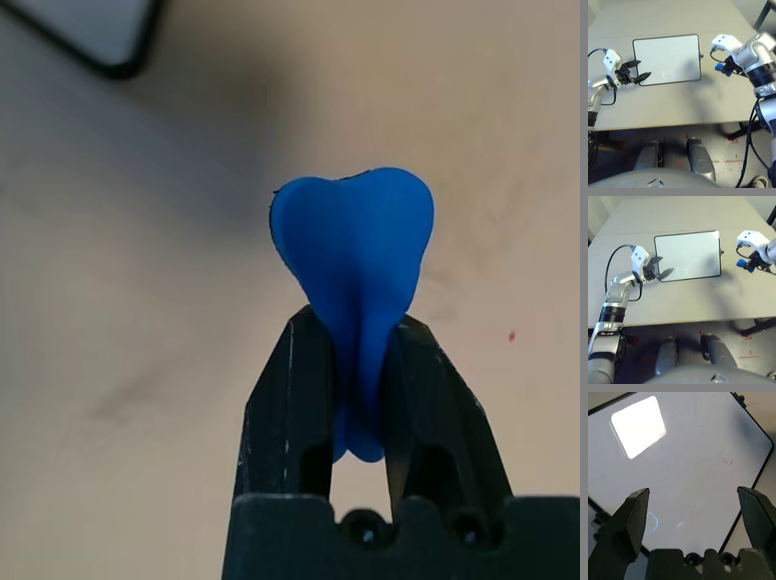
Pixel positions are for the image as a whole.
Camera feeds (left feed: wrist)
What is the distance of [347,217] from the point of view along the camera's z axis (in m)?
0.10

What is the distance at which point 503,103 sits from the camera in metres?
0.16

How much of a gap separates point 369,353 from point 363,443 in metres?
0.02

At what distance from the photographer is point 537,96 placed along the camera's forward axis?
164 mm

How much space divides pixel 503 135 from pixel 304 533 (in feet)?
0.52

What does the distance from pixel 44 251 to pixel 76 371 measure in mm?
44

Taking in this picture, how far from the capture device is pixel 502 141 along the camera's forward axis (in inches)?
6.62

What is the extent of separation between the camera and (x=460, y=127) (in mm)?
165

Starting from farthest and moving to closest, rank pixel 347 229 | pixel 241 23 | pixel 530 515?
pixel 241 23
pixel 347 229
pixel 530 515

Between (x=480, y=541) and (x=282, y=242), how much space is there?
63mm

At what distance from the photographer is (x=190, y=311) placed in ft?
0.56

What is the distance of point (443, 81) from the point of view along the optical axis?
0.16m

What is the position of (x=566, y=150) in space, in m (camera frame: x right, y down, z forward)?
(0.103, -0.052, 0.170)

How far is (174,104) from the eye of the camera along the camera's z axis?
15.6cm

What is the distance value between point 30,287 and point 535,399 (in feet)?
0.67

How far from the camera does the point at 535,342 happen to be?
0.19 meters

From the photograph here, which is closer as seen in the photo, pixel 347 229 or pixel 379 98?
pixel 347 229

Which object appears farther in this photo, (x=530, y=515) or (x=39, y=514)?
(x=39, y=514)

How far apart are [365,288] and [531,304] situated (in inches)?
4.68

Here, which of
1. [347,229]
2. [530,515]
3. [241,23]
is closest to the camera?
[530,515]

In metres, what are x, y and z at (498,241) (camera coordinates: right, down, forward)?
(0.080, -0.019, 0.178)

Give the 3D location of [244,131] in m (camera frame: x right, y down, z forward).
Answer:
(-0.015, -0.053, 0.159)

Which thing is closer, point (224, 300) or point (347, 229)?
point (347, 229)
